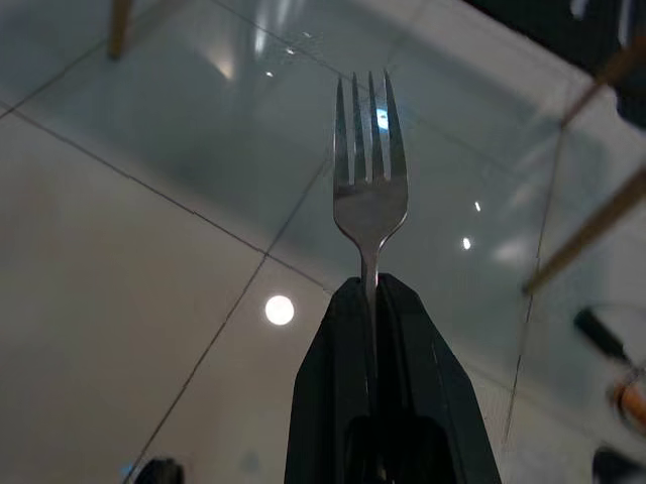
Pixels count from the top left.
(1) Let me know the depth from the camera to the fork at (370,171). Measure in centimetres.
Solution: about 12.5 centimetres
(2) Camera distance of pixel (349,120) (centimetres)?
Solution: about 14.0 centimetres
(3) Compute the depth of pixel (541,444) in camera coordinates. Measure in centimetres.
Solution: about 78.7 centimetres
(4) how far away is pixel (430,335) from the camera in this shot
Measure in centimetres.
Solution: about 7.9 centimetres
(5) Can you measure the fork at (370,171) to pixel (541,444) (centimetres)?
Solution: about 88.6 centimetres
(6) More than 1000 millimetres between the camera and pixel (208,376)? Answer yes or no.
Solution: no
